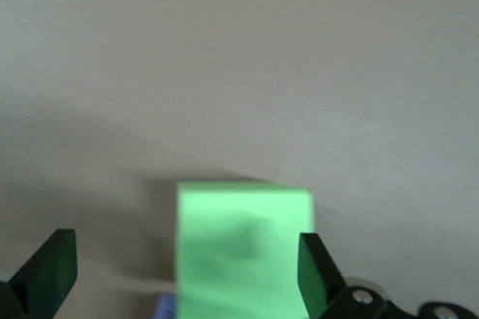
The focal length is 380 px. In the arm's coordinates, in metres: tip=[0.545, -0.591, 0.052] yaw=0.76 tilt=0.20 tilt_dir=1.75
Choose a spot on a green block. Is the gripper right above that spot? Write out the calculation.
Green block: pixel (240, 228)
Going straight down, the gripper lands at: (187, 247)
Offset right in the image ≈ 0.025 m
Offset up in the image ≈ 0.006 m
Image right, in the arm's axes = (cos(yaw), sin(yaw)) = (cos(0.76), sin(0.76)) = (0.725, 0.689)
Image up, in the arm's axes = (-sin(yaw), cos(yaw)) = (-0.689, 0.725)
Move = offset right * image right + offset up * image up = 0.025 * (0.725, 0.689) + 0.006 * (-0.689, 0.725) = (0.014, 0.022) m
New position = tip + move = (0.545, -0.591) + (0.014, 0.022) = (0.559, -0.569) m
Distance to move = sqrt(0.014^2 + 0.022^2) = 0.026 m
Lined up (within 0.02 m)? 0.026 >= 0.02, so no
